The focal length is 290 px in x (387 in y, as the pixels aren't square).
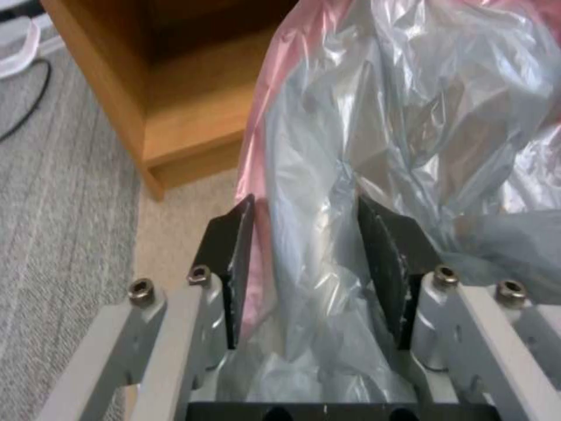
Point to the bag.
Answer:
(374,117)

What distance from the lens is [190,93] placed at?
1.566ft

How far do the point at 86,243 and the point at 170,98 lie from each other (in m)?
0.22

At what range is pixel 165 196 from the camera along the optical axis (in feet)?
1.54

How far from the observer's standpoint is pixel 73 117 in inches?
23.59

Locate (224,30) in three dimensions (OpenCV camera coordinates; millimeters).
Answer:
(-108, -260, 552)

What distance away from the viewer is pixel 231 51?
0.52 m

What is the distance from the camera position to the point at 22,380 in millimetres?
363

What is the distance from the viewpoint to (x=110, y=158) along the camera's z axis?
532 millimetres

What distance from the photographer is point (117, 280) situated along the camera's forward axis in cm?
41.4

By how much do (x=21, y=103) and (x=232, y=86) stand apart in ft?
1.76

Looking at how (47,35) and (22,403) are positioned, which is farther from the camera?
(47,35)

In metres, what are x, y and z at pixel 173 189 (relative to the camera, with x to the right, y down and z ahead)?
(-0.178, -0.026, 0.474)

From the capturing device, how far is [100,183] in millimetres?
505

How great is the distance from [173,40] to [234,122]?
23.9 centimetres

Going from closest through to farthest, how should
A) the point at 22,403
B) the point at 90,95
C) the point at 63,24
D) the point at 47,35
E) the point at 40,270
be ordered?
the point at 63,24
the point at 22,403
the point at 40,270
the point at 90,95
the point at 47,35

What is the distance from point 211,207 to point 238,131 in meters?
0.10

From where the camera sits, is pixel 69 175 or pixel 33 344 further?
pixel 69 175
